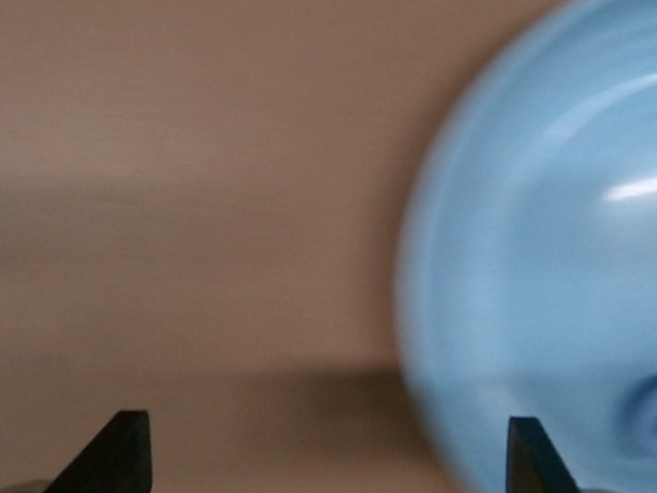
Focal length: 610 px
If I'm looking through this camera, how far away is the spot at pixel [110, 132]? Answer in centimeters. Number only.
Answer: 21.1
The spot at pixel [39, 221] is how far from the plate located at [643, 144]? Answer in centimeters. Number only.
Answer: 20.5
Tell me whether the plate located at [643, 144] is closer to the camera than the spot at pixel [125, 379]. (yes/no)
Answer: yes
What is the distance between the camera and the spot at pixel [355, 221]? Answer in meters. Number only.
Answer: 0.205
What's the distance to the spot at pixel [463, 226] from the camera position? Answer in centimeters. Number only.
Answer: 18.9
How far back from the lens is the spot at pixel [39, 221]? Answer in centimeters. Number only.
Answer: 21.7
